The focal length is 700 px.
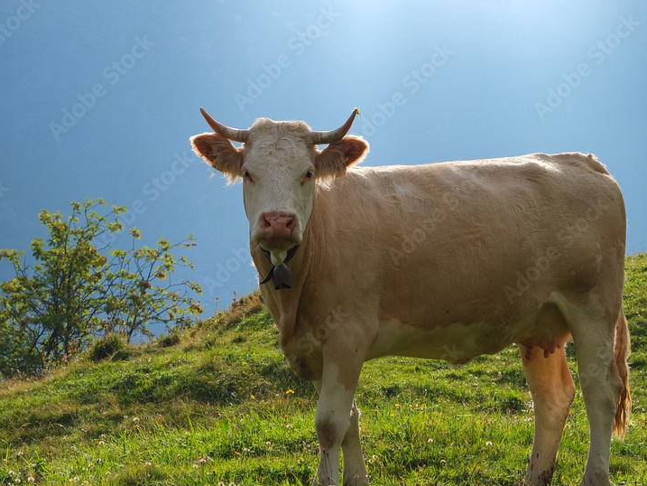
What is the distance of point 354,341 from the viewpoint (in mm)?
5557

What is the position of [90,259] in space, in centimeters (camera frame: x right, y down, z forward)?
(-1064, 78, 3214)

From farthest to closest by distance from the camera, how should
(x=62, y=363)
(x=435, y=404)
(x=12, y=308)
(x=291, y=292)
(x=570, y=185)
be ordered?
(x=12, y=308), (x=62, y=363), (x=435, y=404), (x=570, y=185), (x=291, y=292)

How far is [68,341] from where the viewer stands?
93.8ft

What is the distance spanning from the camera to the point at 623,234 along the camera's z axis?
23.0 feet

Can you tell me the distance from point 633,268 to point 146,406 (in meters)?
13.3

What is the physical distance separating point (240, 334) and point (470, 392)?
21.8 ft

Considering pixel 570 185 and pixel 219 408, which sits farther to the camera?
pixel 219 408

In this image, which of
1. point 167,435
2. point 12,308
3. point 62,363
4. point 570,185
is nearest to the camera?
point 570,185

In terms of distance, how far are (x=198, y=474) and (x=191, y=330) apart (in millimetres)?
11881

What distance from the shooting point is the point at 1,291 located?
32.6 m

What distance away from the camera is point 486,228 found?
624 centimetres

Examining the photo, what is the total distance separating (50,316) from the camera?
1205 inches

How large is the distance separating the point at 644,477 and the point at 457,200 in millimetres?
3036

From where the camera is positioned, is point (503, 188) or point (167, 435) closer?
point (503, 188)

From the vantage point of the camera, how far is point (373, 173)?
258 inches

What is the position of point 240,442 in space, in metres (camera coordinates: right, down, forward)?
(-0.89, 2.13, 7.40)

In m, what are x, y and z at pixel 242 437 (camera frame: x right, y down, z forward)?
(-0.88, 2.11, 7.50)

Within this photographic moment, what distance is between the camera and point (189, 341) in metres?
16.1

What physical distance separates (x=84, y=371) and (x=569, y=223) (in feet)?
36.7

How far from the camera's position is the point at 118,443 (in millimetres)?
8612

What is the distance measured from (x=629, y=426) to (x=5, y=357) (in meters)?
27.8
